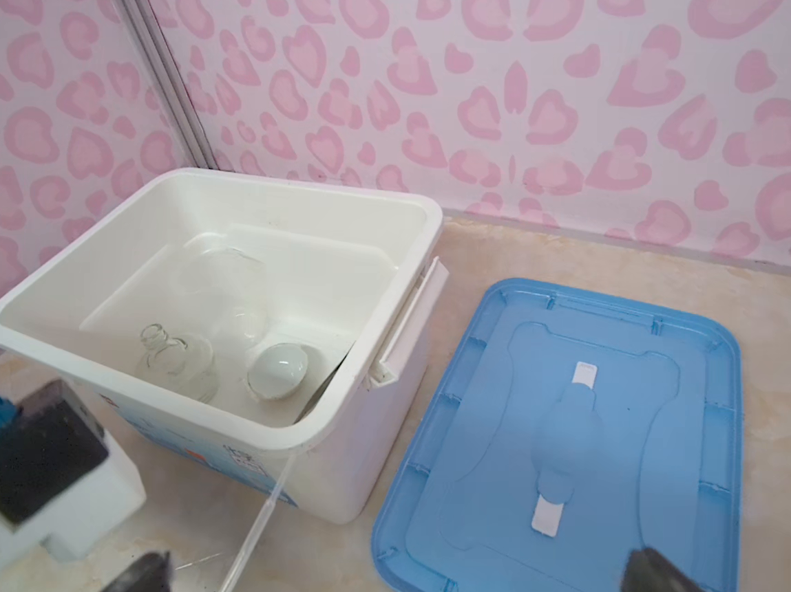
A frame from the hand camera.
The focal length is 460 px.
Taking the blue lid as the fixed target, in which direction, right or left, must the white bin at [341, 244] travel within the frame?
Right.
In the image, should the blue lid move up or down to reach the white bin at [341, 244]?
Up.
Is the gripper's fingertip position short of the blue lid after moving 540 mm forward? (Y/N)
N.
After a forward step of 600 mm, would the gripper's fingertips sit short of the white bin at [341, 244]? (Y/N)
N.
